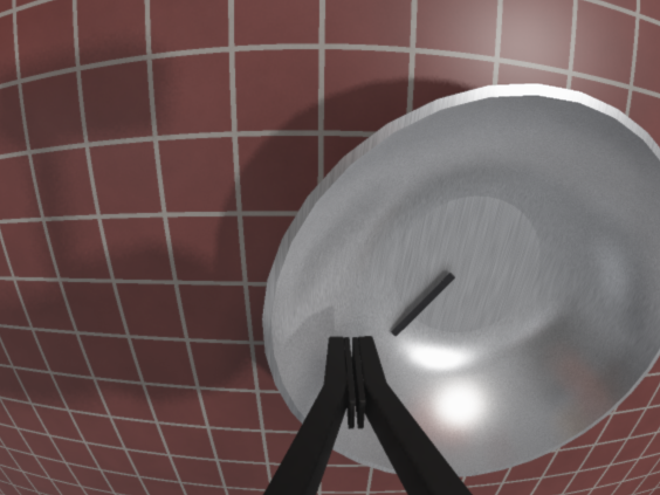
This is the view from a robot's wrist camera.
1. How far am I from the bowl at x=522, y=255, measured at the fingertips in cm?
9.4
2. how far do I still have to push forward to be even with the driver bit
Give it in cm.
3.7
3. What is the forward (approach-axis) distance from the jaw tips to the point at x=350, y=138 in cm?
4.5
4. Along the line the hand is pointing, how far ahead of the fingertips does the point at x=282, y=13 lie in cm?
4.3
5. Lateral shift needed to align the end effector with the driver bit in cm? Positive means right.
+3.5
